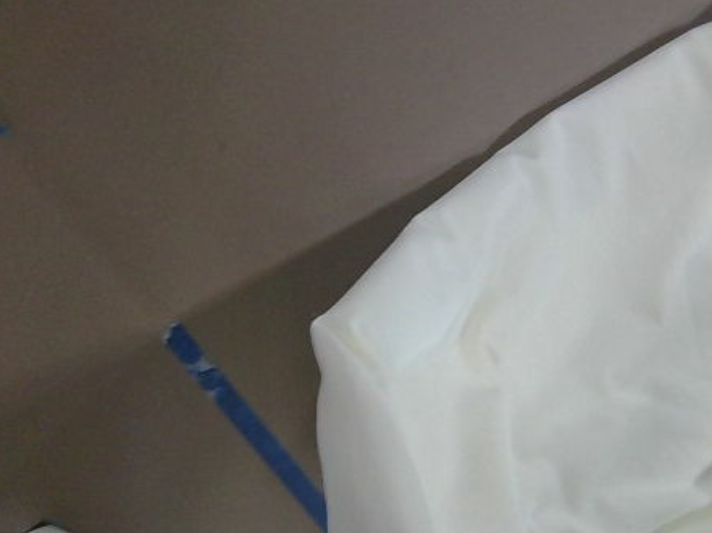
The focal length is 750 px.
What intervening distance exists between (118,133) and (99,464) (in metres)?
0.130

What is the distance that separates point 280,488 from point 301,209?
0.399 feet

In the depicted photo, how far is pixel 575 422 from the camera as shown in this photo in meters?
0.382

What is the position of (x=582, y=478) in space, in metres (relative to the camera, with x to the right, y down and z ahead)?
(0.119, 0.112, 0.384)

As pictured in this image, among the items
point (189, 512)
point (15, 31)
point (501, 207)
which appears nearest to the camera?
point (15, 31)

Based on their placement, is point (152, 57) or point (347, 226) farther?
point (347, 226)

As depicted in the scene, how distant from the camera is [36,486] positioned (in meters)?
0.290

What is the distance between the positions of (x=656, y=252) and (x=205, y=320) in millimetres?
243

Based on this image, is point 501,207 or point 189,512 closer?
point 189,512

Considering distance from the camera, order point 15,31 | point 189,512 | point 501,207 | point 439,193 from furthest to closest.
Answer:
1. point 501,207
2. point 439,193
3. point 189,512
4. point 15,31

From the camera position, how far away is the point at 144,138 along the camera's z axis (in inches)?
11.95

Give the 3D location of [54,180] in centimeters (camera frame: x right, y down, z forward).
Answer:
(-11.3, -3.2, 29.1)

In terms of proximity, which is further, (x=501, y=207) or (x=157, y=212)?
(x=501, y=207)

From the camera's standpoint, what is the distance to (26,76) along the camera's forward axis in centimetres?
28.8

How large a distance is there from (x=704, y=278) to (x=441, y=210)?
0.550ft

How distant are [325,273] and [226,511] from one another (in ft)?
0.359

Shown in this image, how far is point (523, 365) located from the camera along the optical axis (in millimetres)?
362

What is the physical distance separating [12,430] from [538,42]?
291 mm

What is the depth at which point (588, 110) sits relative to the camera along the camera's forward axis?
418 mm

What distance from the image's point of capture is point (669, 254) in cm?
40.4

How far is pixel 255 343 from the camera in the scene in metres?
0.320

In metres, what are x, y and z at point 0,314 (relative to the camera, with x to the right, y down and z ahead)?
(-0.132, 0.018, 0.286)

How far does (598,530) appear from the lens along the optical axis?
39.0cm
